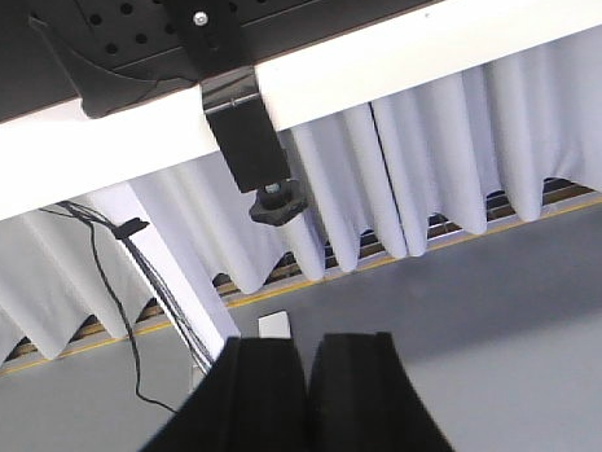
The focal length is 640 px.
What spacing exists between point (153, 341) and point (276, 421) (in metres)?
1.412

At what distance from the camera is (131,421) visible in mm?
1298

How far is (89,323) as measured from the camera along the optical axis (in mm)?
1505

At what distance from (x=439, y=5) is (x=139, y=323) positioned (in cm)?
124.6

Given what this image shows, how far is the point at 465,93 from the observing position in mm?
1190

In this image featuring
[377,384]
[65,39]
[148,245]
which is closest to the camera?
[377,384]

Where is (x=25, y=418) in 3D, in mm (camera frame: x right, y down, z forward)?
(-590, 413, 1388)

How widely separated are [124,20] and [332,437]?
299mm

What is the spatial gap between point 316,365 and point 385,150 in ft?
3.646

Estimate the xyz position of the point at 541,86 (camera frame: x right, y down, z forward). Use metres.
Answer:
(0.466, -0.271, 1.233)

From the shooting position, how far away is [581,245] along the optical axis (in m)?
1.291

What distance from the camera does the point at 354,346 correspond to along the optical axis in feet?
0.357

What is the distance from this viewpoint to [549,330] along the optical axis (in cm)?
116.7

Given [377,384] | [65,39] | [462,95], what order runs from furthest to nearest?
[462,95] → [65,39] → [377,384]

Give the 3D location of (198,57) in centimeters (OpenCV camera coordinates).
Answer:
(-5.6, -9.3, 35.2)

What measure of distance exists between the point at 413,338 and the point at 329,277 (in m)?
0.257

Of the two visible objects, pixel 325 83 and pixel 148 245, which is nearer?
pixel 325 83

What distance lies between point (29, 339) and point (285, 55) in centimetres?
137.4

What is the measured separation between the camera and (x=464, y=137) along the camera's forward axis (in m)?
1.202

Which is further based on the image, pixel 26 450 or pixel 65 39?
pixel 26 450

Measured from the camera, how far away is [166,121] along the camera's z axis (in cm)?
34.5

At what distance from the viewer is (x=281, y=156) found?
35.4 cm
